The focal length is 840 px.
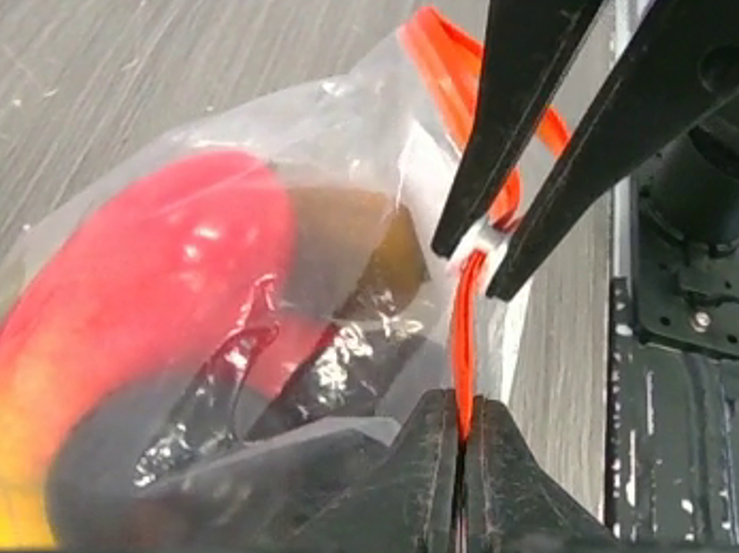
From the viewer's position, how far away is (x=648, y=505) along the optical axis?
374 millimetres

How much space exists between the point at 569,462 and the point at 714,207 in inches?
6.86

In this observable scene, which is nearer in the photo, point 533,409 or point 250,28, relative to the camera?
point 533,409

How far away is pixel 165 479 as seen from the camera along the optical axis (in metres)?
0.20

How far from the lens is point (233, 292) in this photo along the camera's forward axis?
0.23m

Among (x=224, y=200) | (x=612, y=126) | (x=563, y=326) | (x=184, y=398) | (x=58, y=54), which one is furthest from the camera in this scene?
(x=58, y=54)

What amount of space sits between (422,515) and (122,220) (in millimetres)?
181

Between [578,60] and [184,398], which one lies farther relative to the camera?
[578,60]

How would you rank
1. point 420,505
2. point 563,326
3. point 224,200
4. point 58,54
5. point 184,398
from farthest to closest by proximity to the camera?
point 58,54 → point 563,326 → point 224,200 → point 184,398 → point 420,505

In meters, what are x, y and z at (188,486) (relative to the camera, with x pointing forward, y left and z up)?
(0.200, 0.042, -0.049)

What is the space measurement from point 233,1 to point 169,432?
411 mm

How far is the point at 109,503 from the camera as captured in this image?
202 millimetres

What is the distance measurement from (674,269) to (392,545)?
0.42 metres

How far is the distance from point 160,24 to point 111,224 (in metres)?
0.32

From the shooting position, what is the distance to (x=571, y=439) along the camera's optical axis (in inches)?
15.36

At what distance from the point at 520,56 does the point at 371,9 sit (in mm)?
467

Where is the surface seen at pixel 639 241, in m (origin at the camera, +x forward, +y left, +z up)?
(0.471, -0.157, 0.021)

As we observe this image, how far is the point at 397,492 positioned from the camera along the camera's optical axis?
0.10 m

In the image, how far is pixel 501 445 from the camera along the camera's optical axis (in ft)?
0.37

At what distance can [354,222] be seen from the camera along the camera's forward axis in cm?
23.9

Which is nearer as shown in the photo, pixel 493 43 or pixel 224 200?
pixel 493 43

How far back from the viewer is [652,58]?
12.6 centimetres

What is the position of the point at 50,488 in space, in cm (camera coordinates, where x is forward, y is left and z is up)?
(21.3, 7.8, -5.2)
